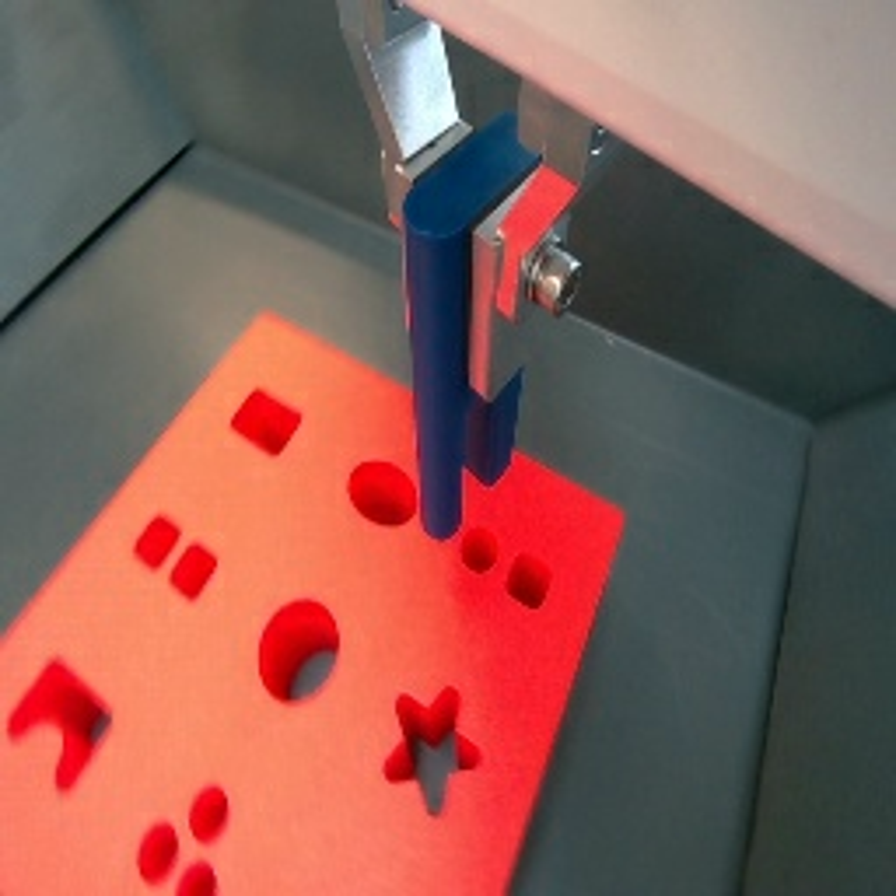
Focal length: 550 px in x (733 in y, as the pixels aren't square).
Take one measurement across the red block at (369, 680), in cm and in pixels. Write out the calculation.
Physical size ≈ 23.6 cm
Opposite edges: (51, 578), (551, 739)
Apparent size = √((551 − 51)² + (739 − 578)²) = 525 px
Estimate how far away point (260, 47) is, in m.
0.41
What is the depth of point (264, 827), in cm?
20.7
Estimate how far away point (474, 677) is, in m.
0.23
